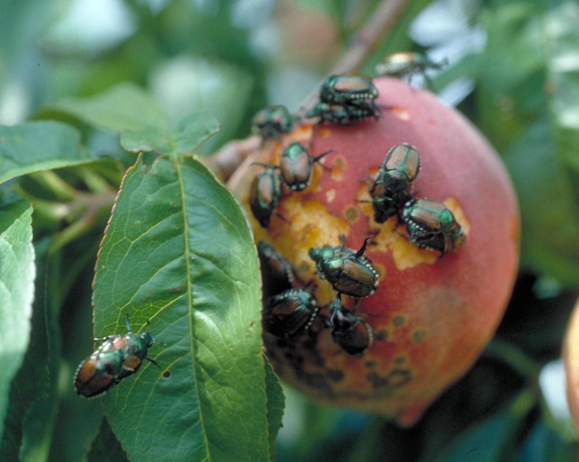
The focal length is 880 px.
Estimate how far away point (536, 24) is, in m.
0.199
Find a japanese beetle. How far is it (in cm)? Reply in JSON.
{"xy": [113, 362], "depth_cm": 12.8}
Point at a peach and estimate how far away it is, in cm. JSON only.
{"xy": [411, 277], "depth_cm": 14.5}
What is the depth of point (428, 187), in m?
0.148
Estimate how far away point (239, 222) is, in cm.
13.4
